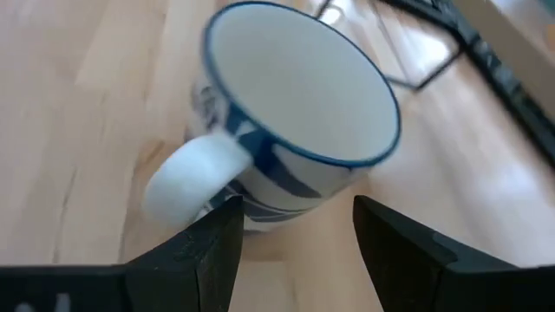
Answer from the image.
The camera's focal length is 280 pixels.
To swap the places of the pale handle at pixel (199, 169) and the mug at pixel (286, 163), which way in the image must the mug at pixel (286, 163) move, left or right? left
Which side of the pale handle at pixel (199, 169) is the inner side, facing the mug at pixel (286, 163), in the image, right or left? right
